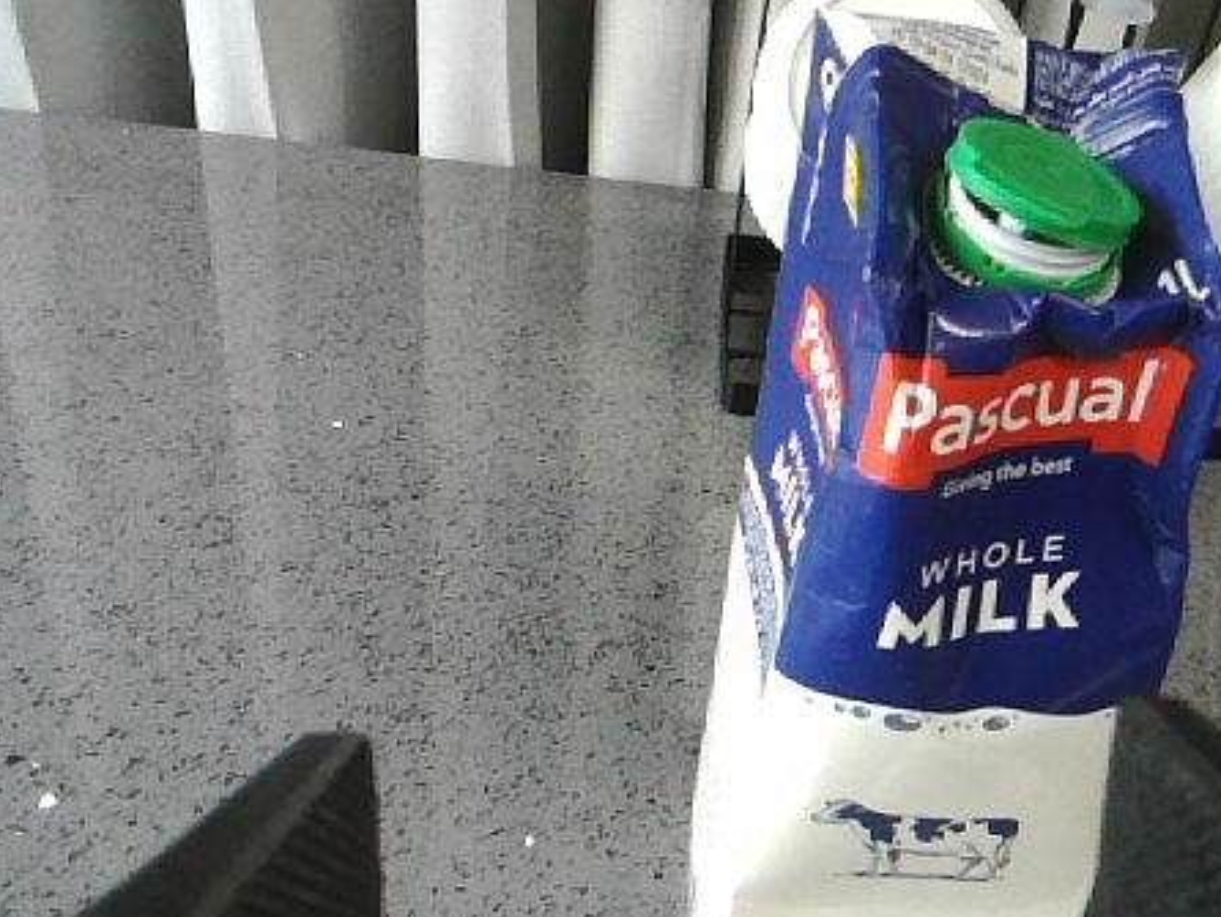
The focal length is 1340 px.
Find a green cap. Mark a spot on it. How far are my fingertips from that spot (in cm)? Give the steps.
Where the fingertips would meet: at (769, 848), depth ≈ 11.6 cm
Green cap: at (1033, 176), depth ≈ 19.8 cm
Forward = object depth − fingertip depth = 19.8 − 11.6 = 8.2 cm
Right of the fingertips ≈ 3.8 cm
Down from the fingertips ≈ -7.5 cm
Total distance = √(forward² + right² + down²) = √(8.2² + 3.8² + (-7.5)²) = 11.7 cm
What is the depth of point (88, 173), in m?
0.604
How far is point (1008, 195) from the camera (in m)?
0.191
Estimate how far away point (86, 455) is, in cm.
43.5
